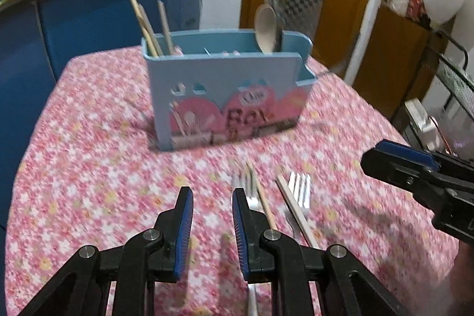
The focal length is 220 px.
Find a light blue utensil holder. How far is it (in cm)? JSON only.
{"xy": [209, 95], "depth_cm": 19.8}
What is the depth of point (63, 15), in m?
0.396
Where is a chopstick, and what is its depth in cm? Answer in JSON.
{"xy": [291, 202], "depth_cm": 18.8}
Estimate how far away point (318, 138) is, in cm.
25.9
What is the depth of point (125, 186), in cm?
19.7
